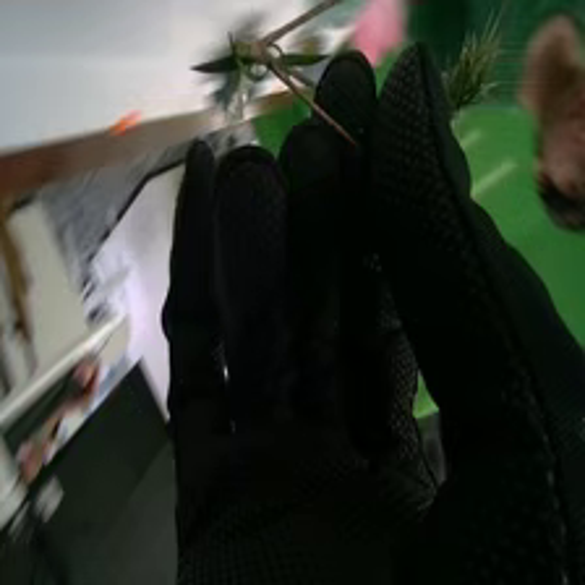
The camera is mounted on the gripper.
How far off is the spot at pixel (95, 163) from the spot at pixel (43, 440), in centimeters? Leave out the unit. Answer: 54
Which is nearer to us in this shot, the spot at pixel (173, 184) or the spot at pixel (71, 463)? Answer: spot at pixel (71, 463)
Which is further off, the spot at pixel (43, 440) or the spot at pixel (95, 163)? Answer: spot at pixel (43, 440)
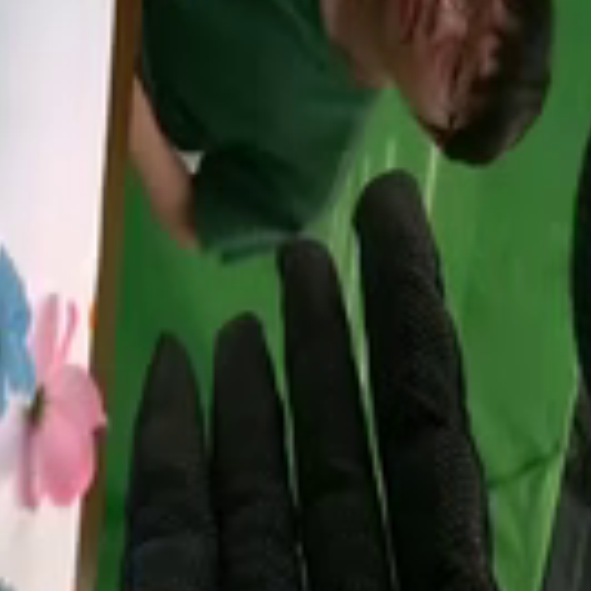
How far off is the pink flower located at (64, 411) from the spot at pixel (108, 295), in centimeters? Leave out the unit. Answer: 13
Which is nearer to us in this shot, the pink flower located at (64, 411) or the spot at pixel (131, 348)? Answer: pink flower located at (64, 411)
Which is further off, the spot at pixel (291, 175) or the blue flower located at (2, 326)? Answer: spot at pixel (291, 175)
